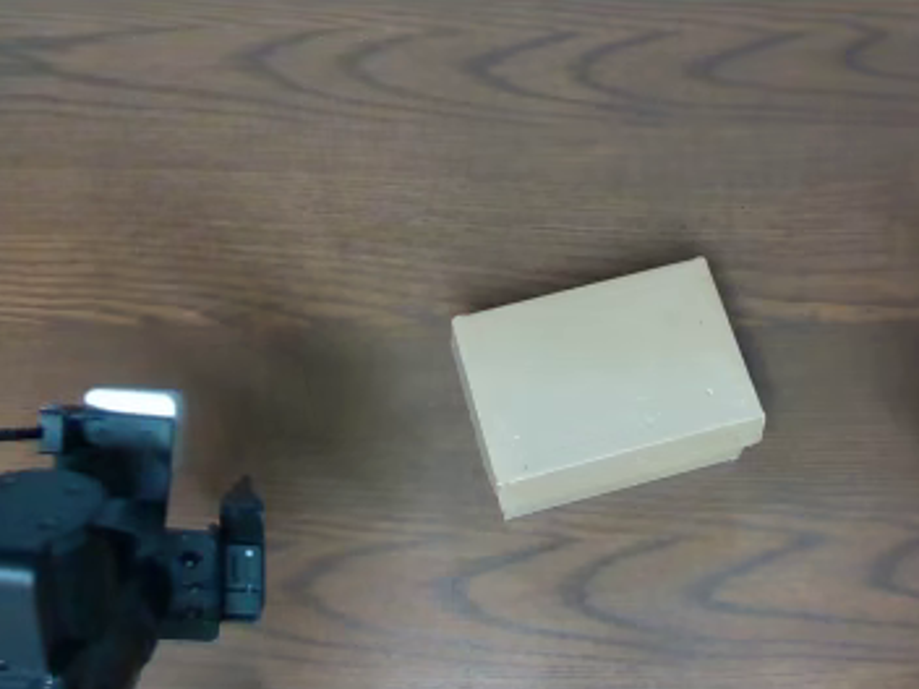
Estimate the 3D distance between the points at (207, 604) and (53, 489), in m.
0.137
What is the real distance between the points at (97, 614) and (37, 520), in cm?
4.8
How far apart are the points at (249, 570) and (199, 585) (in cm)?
2.9
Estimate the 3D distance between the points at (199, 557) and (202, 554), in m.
0.002
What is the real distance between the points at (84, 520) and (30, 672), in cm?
6.0
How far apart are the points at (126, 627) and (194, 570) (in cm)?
5.9
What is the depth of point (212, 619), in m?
0.598
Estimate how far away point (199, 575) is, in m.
0.585
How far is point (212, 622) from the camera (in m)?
0.598
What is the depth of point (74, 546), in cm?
45.7
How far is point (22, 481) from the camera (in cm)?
48.0
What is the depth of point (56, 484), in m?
0.480
